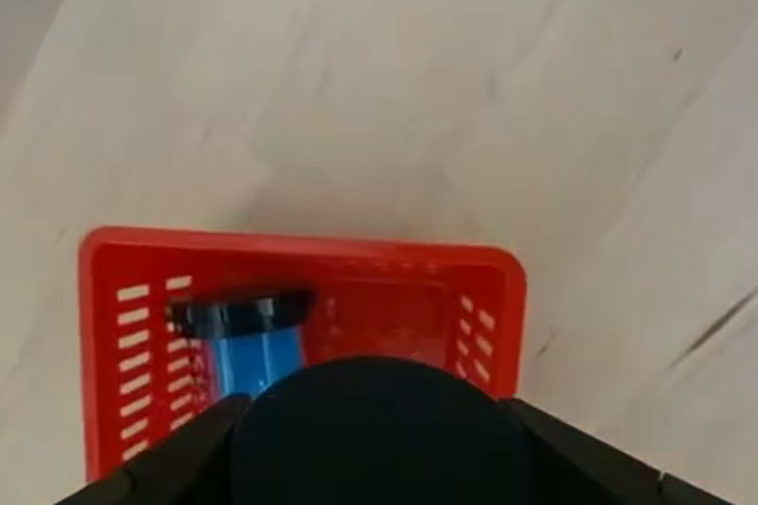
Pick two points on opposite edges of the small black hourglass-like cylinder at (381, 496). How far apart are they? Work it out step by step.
Actual size ~ 4.2 cm
Endpoints: (231, 498), (536, 495)
Apparent size = sqrt((536 - 231)**2 + (498 - 495)**2) = 305 px
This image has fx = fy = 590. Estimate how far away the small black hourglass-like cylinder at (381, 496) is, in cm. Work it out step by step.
Distance from the camera = focal length * actual size / apparent size = 590 * 4.2 / 305 = 8.1 cm
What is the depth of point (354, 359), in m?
0.10
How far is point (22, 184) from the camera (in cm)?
21.5
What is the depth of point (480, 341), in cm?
16.4
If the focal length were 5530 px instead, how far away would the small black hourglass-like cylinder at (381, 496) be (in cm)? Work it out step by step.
Distance from the camera = focal length * actual size / apparent size = 5530 * 4.2 / 305 = 76.2 cm
